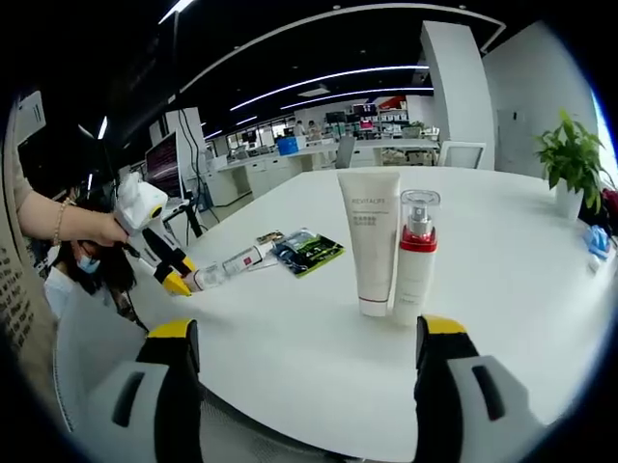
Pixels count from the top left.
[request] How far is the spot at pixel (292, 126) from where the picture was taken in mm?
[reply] 5166 millimetres
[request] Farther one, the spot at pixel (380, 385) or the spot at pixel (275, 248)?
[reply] the spot at pixel (275, 248)
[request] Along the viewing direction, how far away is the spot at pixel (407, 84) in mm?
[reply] 4053 millimetres
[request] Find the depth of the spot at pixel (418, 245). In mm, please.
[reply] 165 millimetres
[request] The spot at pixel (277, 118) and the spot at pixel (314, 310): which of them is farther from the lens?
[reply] the spot at pixel (277, 118)
